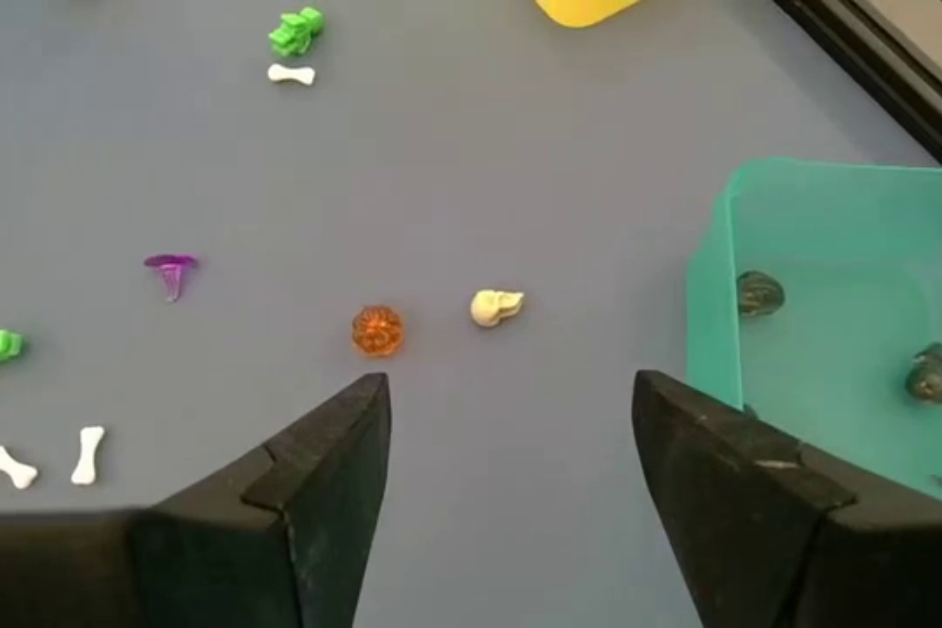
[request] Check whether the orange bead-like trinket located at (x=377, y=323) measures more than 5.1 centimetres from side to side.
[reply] No.
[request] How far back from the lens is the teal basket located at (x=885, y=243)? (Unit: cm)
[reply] 25.1 centimetres.
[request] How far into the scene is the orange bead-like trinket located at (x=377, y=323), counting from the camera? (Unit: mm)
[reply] 258 millimetres.
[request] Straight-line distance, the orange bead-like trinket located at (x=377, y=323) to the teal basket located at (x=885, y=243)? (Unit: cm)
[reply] 23.0 centimetres.
